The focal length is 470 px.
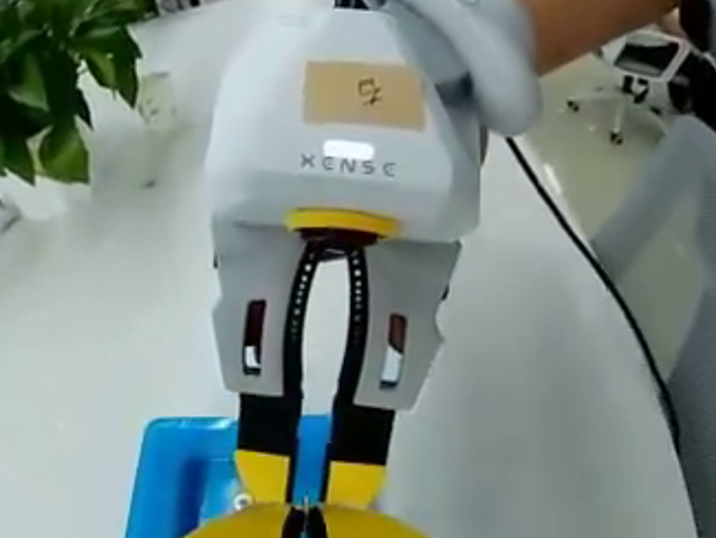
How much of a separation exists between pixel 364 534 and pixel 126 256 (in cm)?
45.1

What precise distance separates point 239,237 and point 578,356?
0.290 m

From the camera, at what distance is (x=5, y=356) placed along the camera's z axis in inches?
14.56

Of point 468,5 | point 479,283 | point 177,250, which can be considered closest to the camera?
point 468,5

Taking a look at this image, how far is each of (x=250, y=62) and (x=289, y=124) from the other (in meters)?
0.027

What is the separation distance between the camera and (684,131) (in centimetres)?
30.9

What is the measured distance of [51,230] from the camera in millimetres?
513

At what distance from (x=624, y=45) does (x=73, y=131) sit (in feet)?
6.682

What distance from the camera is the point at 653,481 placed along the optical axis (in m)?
0.254

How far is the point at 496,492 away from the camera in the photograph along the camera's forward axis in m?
0.267

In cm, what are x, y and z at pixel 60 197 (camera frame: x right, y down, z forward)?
(-39.3, -10.2, 52.6)

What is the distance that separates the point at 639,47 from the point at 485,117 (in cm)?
211.9

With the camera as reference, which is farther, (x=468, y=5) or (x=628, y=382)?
(x=628, y=382)

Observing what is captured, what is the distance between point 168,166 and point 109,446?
1.309ft

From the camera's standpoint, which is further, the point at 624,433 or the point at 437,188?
the point at 624,433

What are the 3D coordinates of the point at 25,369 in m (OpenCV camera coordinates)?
(-0.318, 0.094, 0.357)

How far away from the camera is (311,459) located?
0.271 metres

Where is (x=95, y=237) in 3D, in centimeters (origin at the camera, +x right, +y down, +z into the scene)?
(-30.9, -4.2, 49.1)

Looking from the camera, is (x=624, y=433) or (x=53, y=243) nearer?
(x=624, y=433)

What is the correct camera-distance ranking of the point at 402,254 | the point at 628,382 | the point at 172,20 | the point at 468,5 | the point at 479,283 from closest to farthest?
the point at 468,5
the point at 402,254
the point at 628,382
the point at 479,283
the point at 172,20

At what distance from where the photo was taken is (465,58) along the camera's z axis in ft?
0.324

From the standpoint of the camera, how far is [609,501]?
25.1 centimetres

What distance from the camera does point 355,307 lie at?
6.62 inches
